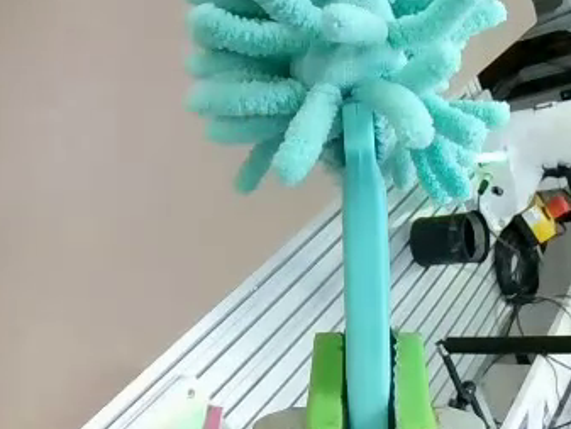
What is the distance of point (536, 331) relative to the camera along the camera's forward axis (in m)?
1.08

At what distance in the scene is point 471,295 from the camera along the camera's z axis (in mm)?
1050

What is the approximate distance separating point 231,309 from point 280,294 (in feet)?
0.25

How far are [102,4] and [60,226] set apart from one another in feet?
0.59

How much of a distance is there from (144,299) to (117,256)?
40mm

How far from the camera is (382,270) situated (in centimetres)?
12.7

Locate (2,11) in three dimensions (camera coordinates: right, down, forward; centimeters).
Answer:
(-21.1, -14.7, 40.5)

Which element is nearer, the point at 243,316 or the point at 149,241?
the point at 149,241

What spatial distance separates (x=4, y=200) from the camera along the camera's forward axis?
1.312 ft

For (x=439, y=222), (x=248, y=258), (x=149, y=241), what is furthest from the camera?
(x=439, y=222)

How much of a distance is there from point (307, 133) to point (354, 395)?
0.06 metres

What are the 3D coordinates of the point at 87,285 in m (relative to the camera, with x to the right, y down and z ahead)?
(-0.147, 0.053, 0.437)

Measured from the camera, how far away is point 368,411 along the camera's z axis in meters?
0.12

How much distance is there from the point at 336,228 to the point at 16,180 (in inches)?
19.62

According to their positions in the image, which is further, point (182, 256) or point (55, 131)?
point (182, 256)

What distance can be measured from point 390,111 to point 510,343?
672mm

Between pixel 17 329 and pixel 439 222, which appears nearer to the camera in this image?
pixel 17 329

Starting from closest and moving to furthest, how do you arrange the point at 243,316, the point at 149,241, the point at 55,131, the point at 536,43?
the point at 55,131, the point at 149,241, the point at 243,316, the point at 536,43

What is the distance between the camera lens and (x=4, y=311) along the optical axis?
39.2 centimetres

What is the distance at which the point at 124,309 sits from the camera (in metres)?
0.46

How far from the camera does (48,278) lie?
41.7 centimetres

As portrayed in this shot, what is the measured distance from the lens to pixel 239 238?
53.9 cm

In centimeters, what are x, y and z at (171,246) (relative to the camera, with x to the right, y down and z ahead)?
(-9.2, 2.6, 49.1)
